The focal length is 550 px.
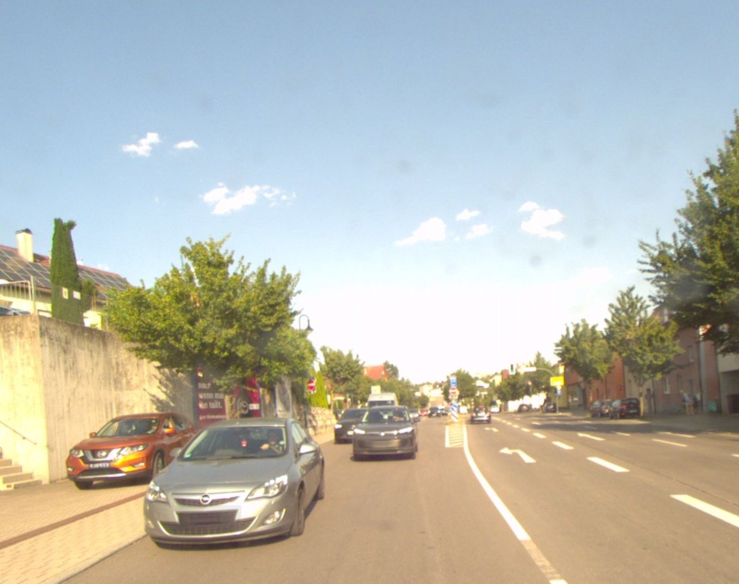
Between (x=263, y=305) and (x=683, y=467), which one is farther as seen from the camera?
(x=263, y=305)

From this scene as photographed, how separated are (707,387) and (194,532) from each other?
1367 inches

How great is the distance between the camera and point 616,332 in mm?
34447

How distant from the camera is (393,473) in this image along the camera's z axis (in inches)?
510

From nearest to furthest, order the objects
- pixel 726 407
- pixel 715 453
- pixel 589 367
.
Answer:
pixel 715 453, pixel 726 407, pixel 589 367

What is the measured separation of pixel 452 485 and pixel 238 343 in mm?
8495

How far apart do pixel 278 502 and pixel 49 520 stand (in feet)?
18.2

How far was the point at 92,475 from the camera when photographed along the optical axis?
452 inches

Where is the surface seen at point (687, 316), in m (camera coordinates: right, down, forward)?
(11.19, 0.84, 18.52)

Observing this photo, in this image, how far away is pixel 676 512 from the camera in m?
6.98

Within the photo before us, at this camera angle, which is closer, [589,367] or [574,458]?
[574,458]

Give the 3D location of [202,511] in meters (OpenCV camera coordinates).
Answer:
(-1.77, 2.33, 5.62)

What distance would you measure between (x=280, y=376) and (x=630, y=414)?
2566cm

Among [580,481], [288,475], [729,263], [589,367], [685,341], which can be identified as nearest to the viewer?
[288,475]

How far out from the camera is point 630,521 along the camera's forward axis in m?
6.56

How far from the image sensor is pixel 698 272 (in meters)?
18.3

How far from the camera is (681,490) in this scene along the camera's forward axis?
28.2ft

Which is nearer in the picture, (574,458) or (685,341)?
(574,458)

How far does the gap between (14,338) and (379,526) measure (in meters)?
12.3

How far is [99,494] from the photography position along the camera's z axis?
11986 millimetres

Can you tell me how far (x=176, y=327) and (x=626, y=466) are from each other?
468 inches

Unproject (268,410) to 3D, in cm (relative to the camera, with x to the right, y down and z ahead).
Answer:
(-444, 535, 2426)

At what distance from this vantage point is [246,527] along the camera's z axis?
5536mm
